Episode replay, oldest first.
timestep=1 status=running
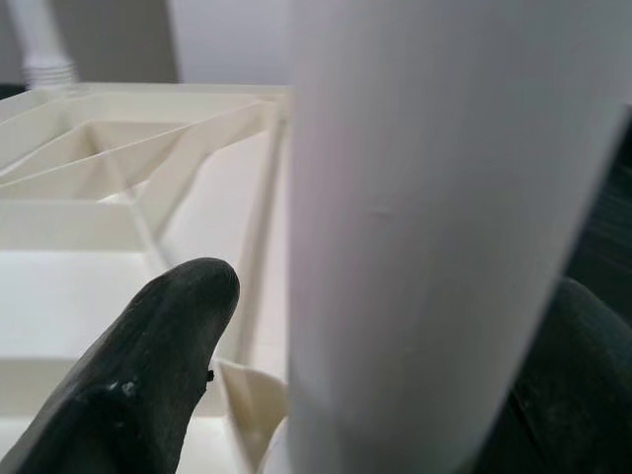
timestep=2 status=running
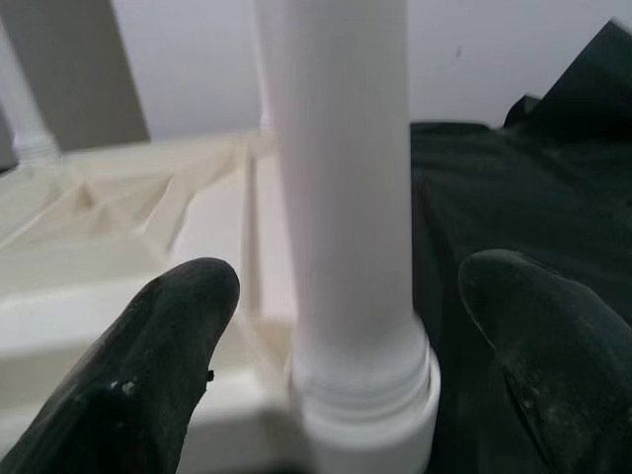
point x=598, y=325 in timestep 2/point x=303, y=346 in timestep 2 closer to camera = point x=598, y=325 in timestep 2
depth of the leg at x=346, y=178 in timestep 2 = 4 in
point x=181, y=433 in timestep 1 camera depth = 3 in
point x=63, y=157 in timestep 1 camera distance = 11 in
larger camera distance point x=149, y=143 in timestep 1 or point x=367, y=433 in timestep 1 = point x=149, y=143 in timestep 1
